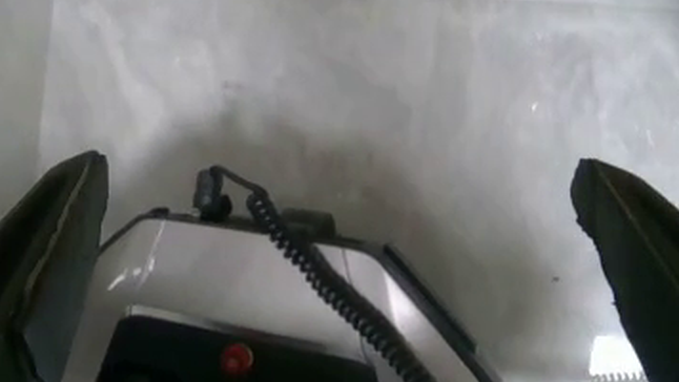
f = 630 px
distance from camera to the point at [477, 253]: 29.7 inches
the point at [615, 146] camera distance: 28.1 inches
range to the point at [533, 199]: 29.0 inches
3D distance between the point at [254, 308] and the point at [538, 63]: 16.9 inches
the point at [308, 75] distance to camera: 31.4 inches
